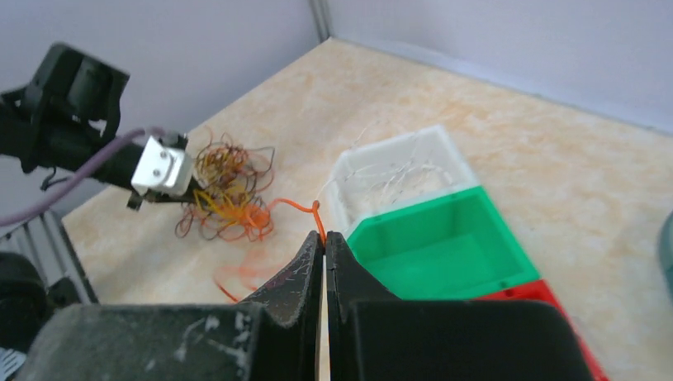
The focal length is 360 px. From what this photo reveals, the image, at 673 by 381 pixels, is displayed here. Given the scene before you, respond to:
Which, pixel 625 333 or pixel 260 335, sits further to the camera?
pixel 625 333

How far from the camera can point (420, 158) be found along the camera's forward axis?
1.631 ft

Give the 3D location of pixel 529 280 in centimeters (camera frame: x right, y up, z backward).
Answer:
(17.6, -8.2, -32.2)

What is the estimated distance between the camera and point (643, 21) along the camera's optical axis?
1.500 feet

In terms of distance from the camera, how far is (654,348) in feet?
1.095

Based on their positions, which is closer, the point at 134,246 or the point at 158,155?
the point at 158,155

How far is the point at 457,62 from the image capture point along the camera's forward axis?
0.698 m

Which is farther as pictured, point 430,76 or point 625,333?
point 430,76

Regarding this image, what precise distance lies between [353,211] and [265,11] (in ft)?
1.835

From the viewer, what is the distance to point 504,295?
0.318m

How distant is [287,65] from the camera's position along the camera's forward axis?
0.904m

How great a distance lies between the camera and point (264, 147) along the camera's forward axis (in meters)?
0.659

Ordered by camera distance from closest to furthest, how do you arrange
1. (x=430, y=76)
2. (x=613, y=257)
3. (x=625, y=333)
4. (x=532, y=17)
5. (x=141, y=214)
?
(x=625, y=333) < (x=613, y=257) < (x=532, y=17) < (x=141, y=214) < (x=430, y=76)

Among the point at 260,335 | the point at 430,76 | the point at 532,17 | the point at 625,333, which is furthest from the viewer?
the point at 430,76

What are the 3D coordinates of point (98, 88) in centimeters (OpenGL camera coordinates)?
(-25.0, 10.7, -37.2)

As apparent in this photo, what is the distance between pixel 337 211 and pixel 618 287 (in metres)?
0.323

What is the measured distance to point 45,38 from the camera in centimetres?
56.9

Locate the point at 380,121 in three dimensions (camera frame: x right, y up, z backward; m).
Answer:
(0.078, 0.124, -0.638)

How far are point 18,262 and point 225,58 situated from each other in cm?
54.4

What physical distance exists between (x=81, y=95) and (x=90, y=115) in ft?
0.069

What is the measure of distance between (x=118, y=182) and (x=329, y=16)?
68.9 cm

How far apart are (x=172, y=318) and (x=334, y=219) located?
0.439 metres

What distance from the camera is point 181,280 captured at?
503 mm
